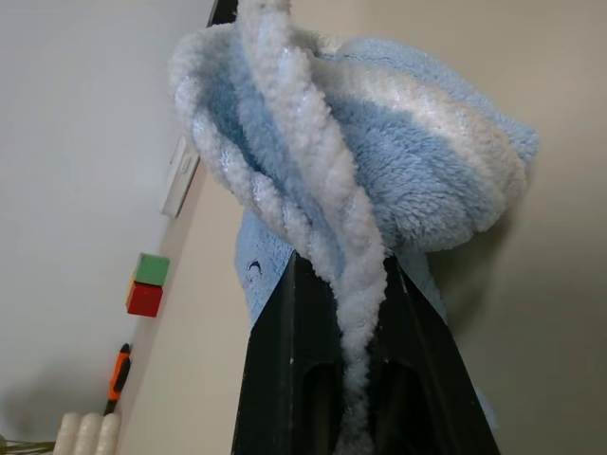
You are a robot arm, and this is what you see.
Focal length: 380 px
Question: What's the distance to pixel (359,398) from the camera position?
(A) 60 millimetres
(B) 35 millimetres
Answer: (A)

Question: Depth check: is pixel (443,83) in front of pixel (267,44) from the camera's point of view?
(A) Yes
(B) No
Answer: (B)

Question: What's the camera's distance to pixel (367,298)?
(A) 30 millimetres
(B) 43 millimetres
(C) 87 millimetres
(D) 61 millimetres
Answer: (D)

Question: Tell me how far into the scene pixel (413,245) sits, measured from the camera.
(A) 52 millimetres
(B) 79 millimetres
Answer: (B)

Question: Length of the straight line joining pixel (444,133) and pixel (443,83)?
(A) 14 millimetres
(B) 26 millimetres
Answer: (B)

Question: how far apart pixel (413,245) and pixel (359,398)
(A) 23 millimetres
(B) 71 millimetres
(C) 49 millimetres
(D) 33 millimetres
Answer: (D)

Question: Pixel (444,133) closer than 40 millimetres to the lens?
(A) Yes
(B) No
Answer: (B)

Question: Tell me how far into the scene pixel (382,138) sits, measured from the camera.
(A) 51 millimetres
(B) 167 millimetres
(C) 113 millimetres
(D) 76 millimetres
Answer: (D)

